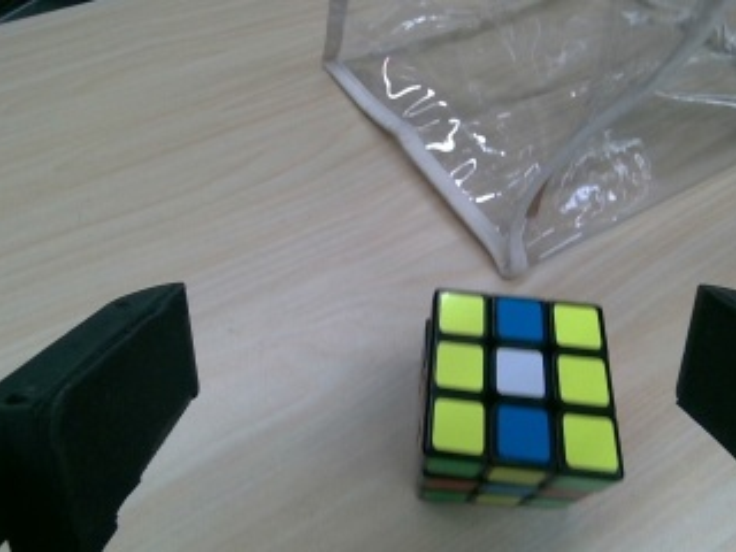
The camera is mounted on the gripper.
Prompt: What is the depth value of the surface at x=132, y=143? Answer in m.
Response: 0.298 meters

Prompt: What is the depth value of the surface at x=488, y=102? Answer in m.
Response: 0.305 meters

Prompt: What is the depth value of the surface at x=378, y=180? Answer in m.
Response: 0.274 meters

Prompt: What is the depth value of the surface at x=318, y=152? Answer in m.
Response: 0.288 meters

